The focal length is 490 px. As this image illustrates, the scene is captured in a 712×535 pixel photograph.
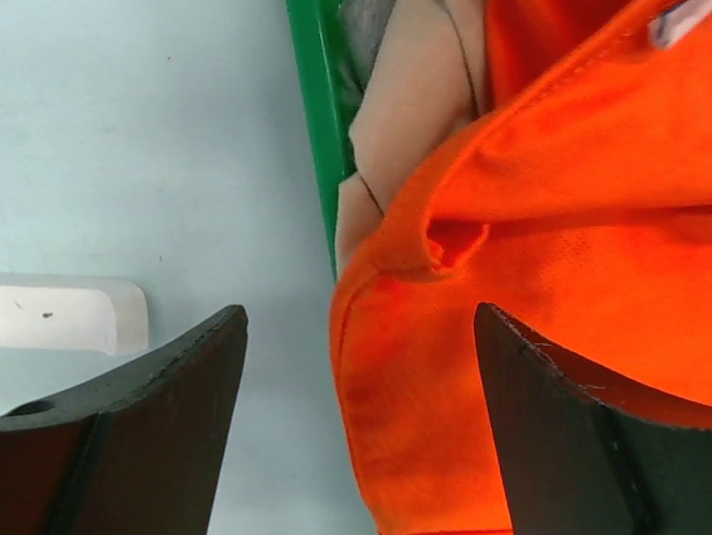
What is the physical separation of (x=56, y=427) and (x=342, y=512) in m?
0.231

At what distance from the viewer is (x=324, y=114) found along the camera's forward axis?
0.163m

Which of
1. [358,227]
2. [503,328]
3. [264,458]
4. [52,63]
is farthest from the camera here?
[264,458]

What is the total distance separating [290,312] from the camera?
242 millimetres

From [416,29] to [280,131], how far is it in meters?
0.094

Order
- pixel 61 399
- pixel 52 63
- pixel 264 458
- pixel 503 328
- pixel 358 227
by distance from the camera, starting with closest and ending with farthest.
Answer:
pixel 61 399 < pixel 503 328 < pixel 358 227 < pixel 52 63 < pixel 264 458

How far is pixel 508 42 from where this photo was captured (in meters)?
0.135

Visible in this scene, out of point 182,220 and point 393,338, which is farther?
point 182,220

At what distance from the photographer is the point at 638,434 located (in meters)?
0.062

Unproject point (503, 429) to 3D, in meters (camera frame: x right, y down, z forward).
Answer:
(0.037, 0.041, 0.124)

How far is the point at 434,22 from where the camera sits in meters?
0.146

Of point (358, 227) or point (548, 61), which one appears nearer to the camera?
point (548, 61)

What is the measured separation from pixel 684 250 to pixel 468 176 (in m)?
0.078

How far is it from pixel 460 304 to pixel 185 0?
0.581 feet

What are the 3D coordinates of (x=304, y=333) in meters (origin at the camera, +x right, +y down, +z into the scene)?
(-0.025, 0.032, 0.244)

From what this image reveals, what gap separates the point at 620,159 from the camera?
0.122 m

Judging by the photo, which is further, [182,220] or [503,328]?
[182,220]

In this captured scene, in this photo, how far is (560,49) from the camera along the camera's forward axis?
0.121 metres

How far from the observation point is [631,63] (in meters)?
0.111

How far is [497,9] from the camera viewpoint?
5.34 inches

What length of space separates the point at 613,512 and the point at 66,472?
2.93 inches

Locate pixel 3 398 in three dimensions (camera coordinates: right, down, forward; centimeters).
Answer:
(-17.6, 6.5, 24.8)

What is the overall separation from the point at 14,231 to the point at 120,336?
0.072 meters
